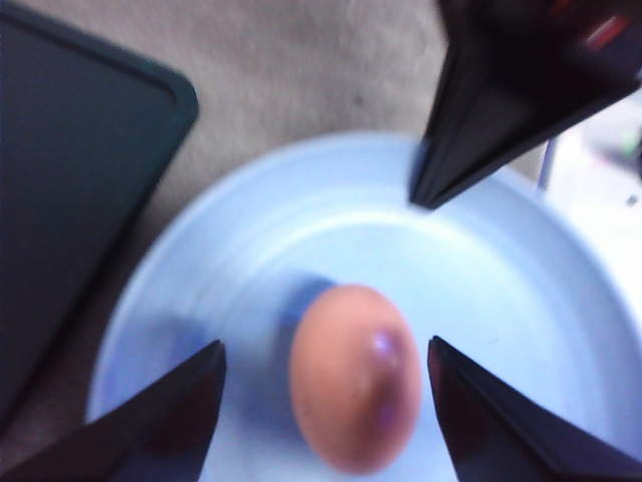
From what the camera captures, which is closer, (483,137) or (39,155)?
(483,137)

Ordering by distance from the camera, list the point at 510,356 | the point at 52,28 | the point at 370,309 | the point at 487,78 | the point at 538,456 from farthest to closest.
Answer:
the point at 52,28, the point at 510,356, the point at 370,309, the point at 487,78, the point at 538,456

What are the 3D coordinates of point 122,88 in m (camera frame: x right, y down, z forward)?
(-0.133, -0.095, 0.289)

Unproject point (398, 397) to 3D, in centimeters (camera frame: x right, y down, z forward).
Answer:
(2.2, 5.2, 15.2)

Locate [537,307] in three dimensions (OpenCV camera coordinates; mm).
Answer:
(90, 30, 202)

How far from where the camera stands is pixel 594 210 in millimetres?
299

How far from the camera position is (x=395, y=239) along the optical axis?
210 millimetres

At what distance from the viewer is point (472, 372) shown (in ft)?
0.339

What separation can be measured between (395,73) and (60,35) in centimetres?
22.3

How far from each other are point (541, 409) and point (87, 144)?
0.902 feet

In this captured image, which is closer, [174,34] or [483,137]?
[483,137]

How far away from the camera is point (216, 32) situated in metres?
0.319

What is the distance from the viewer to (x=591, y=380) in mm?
189

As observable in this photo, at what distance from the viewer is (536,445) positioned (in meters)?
0.075

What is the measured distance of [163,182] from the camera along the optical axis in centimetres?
27.0

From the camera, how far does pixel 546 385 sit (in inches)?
7.69

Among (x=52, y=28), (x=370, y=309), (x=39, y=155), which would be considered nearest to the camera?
(x=370, y=309)

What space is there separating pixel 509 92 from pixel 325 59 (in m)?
0.214

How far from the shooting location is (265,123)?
298 mm

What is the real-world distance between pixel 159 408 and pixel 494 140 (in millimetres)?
126

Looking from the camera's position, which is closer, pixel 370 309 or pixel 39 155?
pixel 370 309

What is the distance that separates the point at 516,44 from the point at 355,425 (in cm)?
12.1

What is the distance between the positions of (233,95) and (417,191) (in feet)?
0.552
